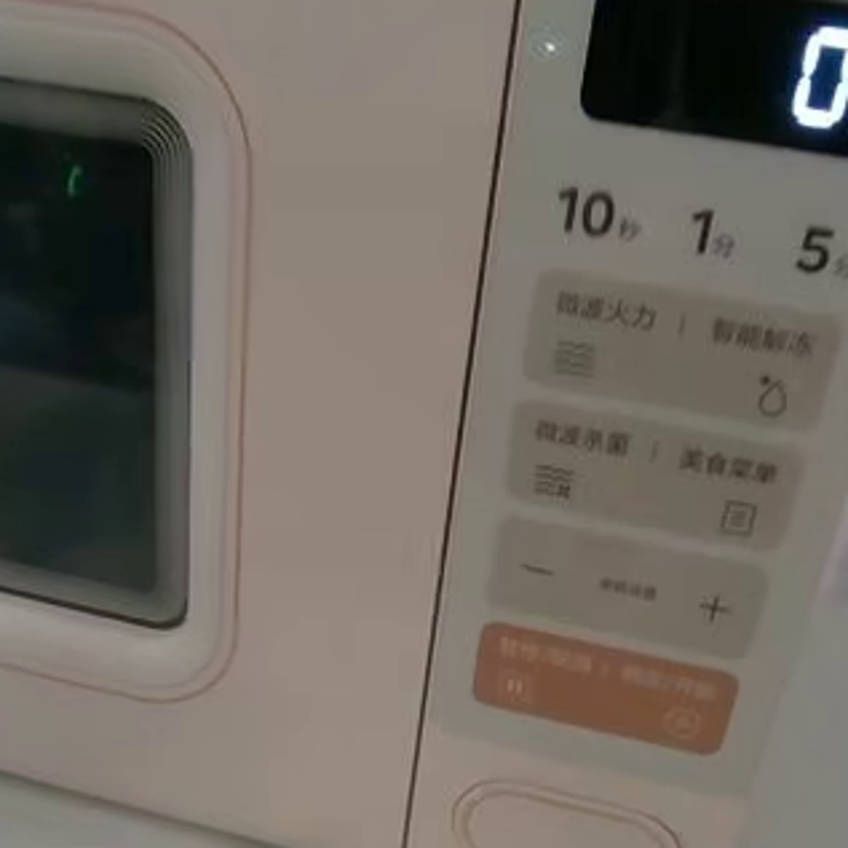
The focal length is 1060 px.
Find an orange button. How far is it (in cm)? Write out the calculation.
Pixel: (605, 688)
Edges: (476, 659), (729, 717)
Span in pixels = sqrt((729 - 476)^2 + (717 - 659)^2) = 260 px
True span ≈ 5.8 cm
Depth = focal length * true span / span in pixels = 1060 * 5.8 / 260 = 23.6 cm
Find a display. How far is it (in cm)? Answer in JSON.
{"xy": [742, 68], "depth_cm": 17.9}
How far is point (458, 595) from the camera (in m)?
0.238
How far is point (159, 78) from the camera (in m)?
0.202
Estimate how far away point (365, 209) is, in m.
0.205
